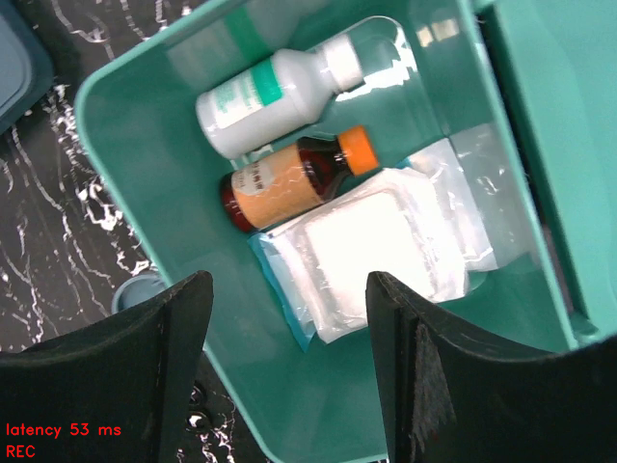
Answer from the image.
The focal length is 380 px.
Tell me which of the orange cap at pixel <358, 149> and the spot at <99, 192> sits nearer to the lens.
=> orange cap at pixel <358, 149>
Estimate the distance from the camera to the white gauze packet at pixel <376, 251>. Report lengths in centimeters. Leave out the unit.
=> 23.4
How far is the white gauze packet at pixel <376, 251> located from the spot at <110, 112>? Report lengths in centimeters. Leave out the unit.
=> 16.0
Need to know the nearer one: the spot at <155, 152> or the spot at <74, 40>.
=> spot at <155, 152>
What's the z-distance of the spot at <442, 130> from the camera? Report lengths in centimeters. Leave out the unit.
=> 24.3
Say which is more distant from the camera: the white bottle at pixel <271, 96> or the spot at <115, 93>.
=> white bottle at pixel <271, 96>
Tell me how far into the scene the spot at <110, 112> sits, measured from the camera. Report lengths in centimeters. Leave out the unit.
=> 16.5
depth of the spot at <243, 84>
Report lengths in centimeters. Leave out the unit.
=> 22.0
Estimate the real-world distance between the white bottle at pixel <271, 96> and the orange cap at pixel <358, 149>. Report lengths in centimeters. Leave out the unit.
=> 5.9
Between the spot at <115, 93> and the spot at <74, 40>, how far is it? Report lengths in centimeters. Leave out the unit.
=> 15.9
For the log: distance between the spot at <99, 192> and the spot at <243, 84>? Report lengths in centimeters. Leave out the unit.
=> 16.7
